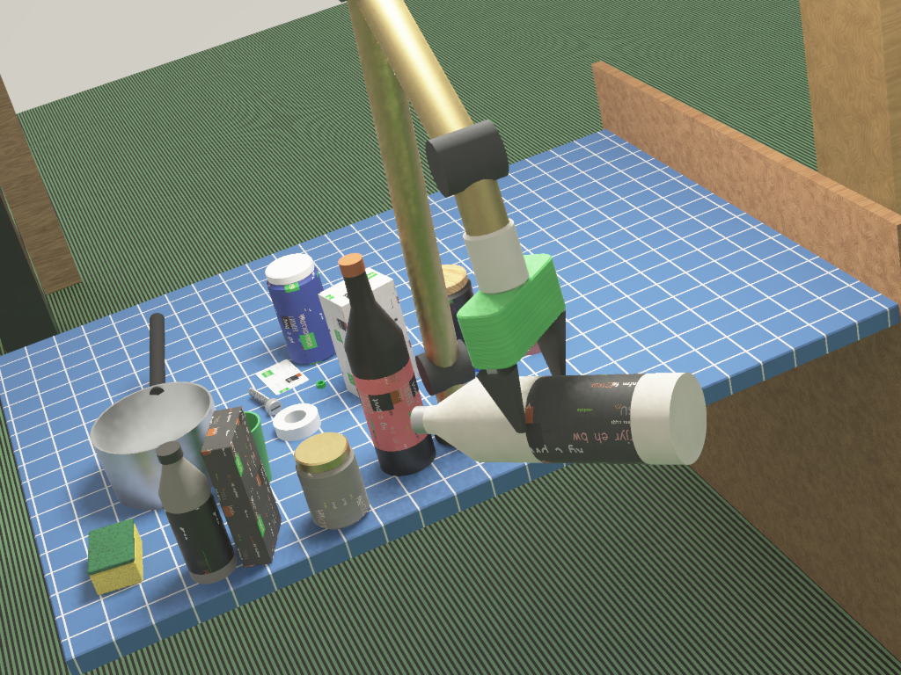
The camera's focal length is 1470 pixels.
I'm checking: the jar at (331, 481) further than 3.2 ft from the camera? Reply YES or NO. YES
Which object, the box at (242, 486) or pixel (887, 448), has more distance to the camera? Pixel (887, 448)
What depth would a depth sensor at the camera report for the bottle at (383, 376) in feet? 6.0 ft
